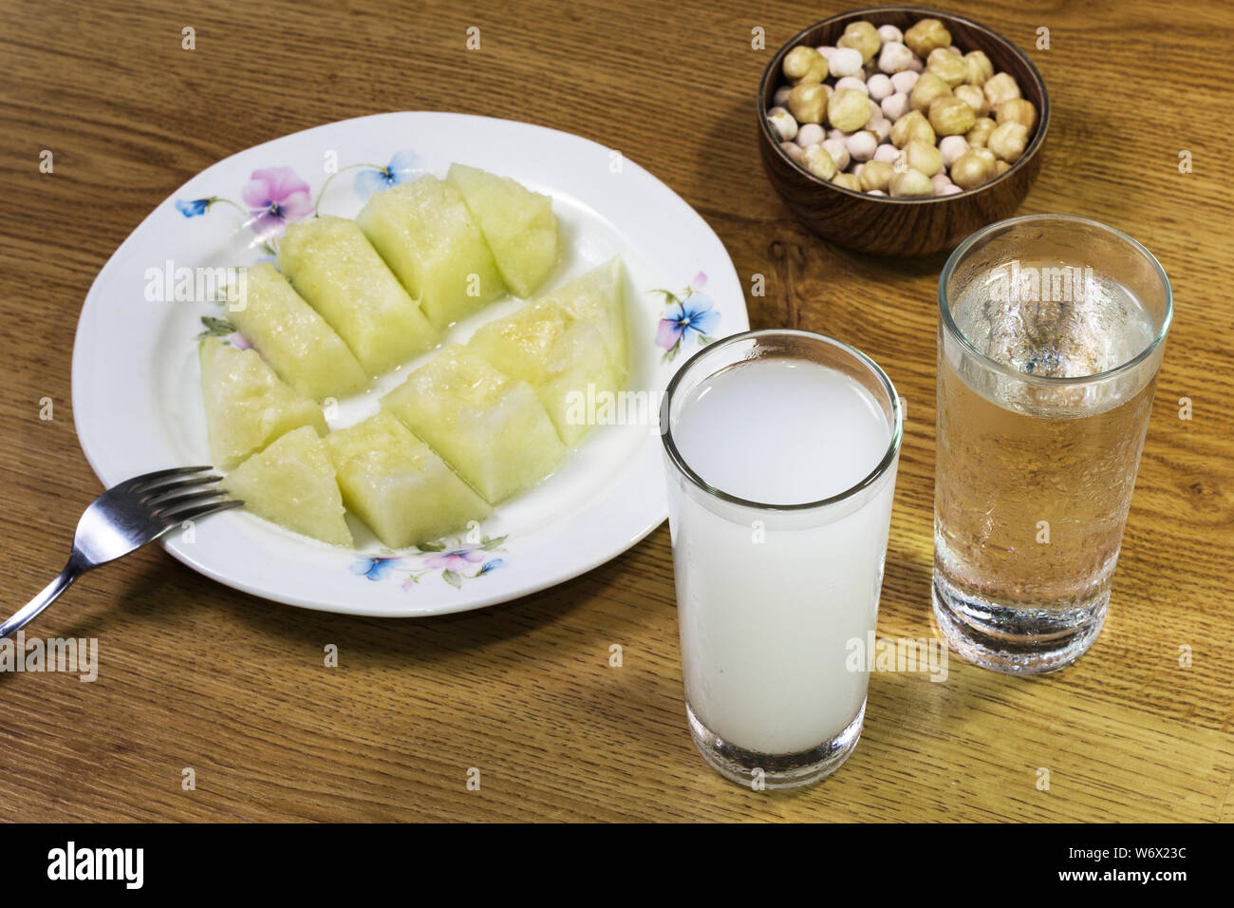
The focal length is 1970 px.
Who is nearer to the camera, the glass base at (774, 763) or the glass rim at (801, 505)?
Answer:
glass rim
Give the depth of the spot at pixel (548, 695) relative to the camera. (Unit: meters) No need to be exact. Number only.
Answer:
0.57
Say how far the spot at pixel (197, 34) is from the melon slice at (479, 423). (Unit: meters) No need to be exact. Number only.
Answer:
0.27
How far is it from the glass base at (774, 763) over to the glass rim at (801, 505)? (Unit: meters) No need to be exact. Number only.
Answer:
0.11
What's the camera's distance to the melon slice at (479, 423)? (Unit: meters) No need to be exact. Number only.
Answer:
0.60
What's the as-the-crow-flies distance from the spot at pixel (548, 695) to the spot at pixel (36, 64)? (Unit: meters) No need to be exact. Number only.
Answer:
0.37
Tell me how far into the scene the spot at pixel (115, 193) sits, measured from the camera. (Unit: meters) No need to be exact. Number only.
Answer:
0.72
